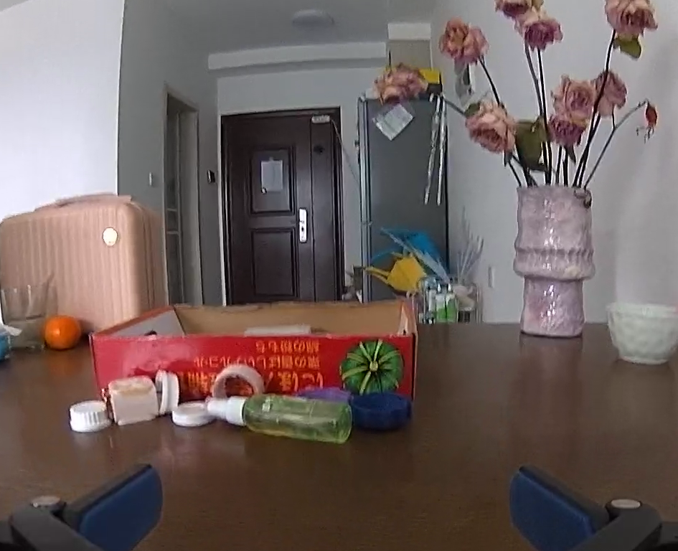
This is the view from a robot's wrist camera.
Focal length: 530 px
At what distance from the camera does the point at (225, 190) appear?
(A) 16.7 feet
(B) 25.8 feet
(A)
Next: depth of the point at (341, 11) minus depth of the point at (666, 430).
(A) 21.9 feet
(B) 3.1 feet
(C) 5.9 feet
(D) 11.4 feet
(D)
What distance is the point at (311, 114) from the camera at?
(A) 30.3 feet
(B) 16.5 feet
(B)
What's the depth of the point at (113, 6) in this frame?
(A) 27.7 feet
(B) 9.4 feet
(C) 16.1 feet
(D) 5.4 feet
(B)
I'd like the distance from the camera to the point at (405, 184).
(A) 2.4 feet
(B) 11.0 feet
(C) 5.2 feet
(B)
